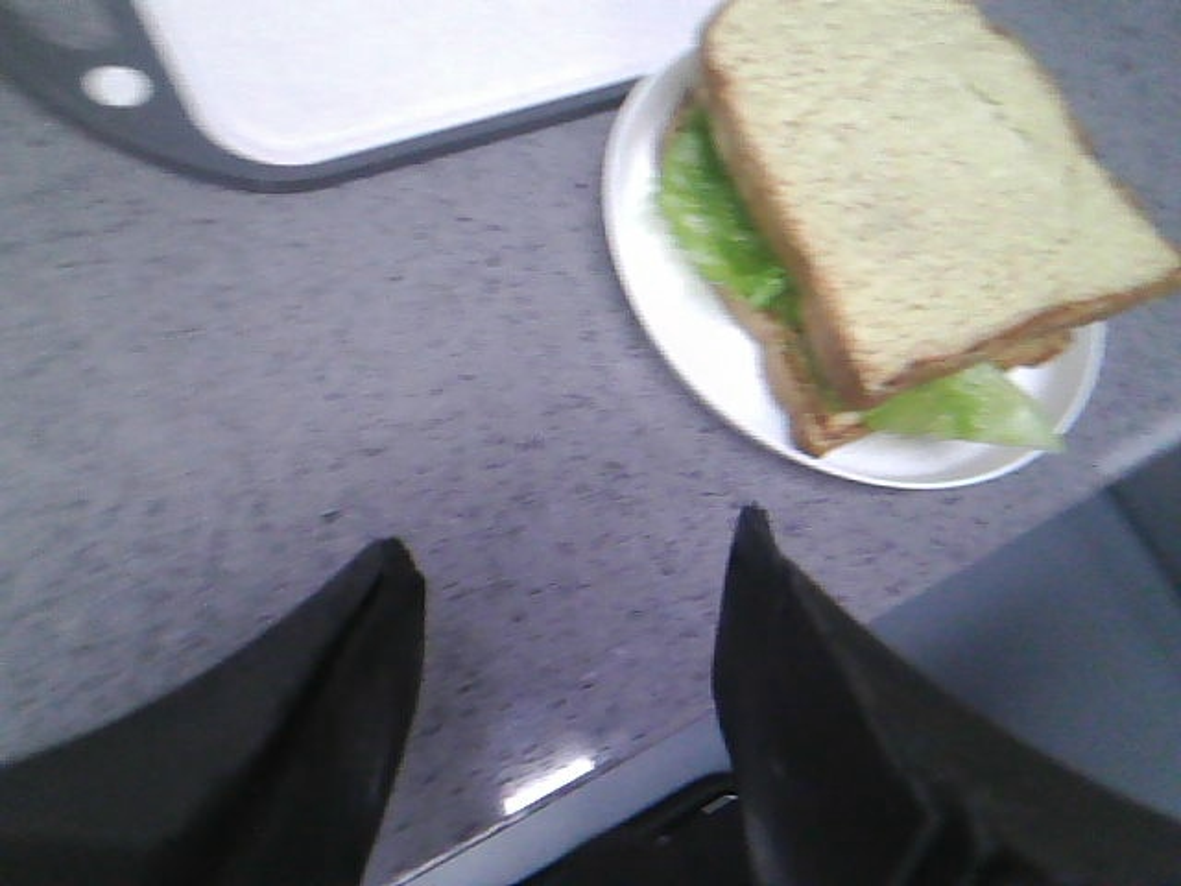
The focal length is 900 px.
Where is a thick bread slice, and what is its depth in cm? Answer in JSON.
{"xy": [916, 170], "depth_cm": 27.4}
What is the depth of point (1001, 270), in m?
0.264
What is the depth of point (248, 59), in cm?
30.5
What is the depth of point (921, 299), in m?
0.259
